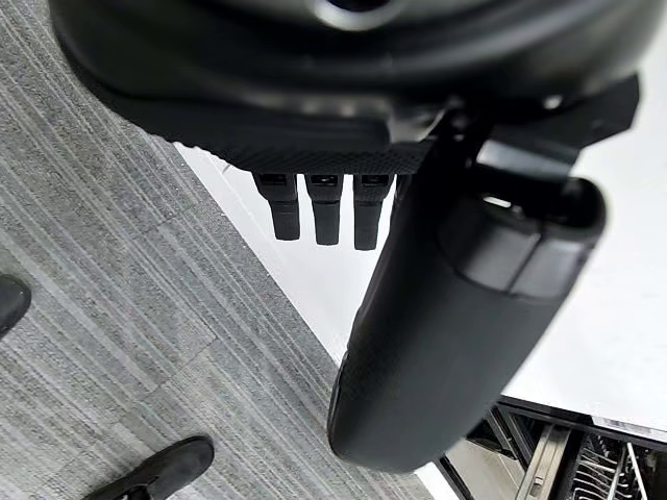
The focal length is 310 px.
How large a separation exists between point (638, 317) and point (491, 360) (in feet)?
0.825

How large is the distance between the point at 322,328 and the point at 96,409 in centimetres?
37.8

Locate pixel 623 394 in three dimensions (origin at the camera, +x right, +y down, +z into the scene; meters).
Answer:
(0.244, 0.116, 0.271)

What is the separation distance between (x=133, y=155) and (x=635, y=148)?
63.3 centimetres

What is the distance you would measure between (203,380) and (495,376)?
600 millimetres

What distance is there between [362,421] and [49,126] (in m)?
0.646

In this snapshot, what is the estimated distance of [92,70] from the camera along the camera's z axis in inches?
1.76

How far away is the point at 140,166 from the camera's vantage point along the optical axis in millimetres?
524

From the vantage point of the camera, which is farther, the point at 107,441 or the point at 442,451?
the point at 107,441

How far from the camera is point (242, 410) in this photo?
22.88 inches

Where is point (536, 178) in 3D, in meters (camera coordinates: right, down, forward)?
(0.028, -0.013, 0.047)

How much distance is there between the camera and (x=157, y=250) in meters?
0.528

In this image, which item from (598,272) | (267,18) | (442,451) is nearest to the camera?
(267,18)

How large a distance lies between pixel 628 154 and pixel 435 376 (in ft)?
0.656

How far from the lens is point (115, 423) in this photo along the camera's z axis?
0.478 meters

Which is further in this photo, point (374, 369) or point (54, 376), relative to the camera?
point (54, 376)

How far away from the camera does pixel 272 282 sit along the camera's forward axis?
63.4cm

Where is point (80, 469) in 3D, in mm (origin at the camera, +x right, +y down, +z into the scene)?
(-396, 306, 451)

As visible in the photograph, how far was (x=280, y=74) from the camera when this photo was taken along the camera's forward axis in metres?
0.044

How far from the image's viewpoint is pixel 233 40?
41 mm

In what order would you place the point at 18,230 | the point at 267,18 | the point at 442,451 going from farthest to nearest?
1. the point at 18,230
2. the point at 442,451
3. the point at 267,18

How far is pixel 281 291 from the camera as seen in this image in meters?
0.643

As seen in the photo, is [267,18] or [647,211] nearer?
[267,18]
